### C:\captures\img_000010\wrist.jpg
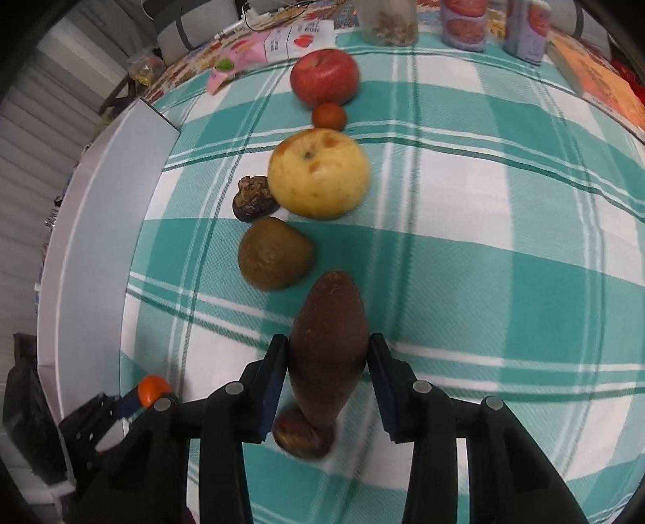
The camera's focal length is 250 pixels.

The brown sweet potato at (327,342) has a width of 3.5 centimeters.
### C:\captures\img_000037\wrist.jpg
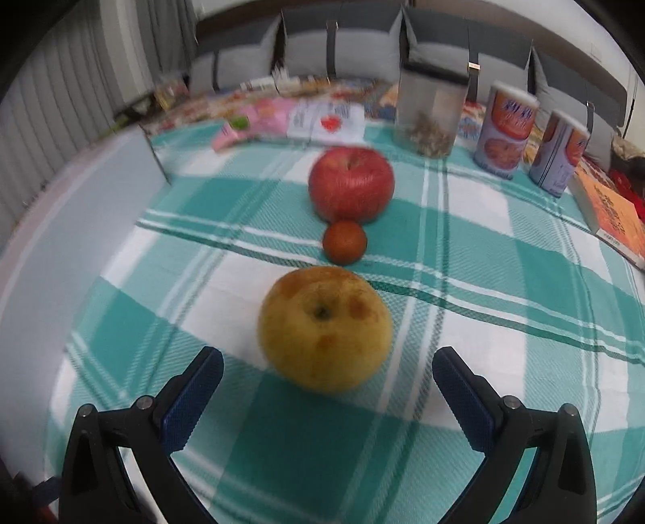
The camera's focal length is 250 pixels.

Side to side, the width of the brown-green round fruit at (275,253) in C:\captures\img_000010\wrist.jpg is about 4.7 centimeters.
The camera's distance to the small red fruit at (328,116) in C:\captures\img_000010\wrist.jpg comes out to 17.8 centimeters.
